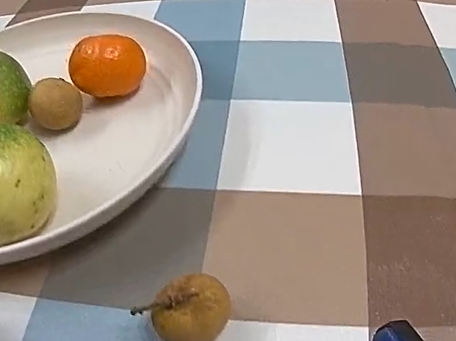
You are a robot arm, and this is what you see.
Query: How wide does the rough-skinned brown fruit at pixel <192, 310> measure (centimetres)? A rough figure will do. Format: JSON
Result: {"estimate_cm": 3}
